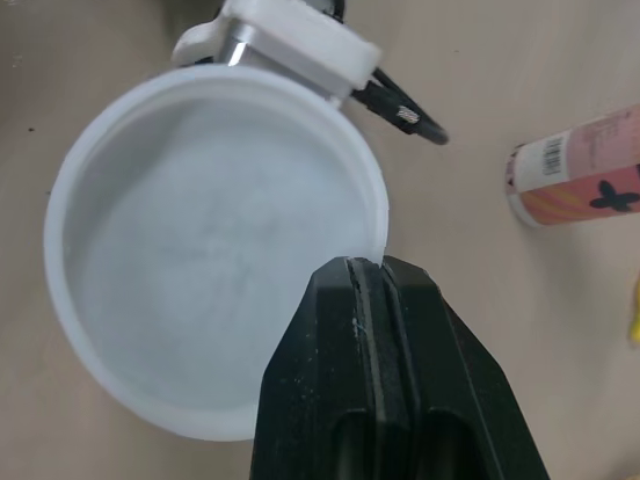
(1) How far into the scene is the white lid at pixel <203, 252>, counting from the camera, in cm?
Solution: 10.9
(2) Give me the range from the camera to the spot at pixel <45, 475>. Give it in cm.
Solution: 18.9
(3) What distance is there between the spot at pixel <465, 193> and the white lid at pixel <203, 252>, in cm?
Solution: 24.1
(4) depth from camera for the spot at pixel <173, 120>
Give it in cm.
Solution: 9.7
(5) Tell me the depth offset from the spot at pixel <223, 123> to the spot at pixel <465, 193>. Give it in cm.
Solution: 20.8
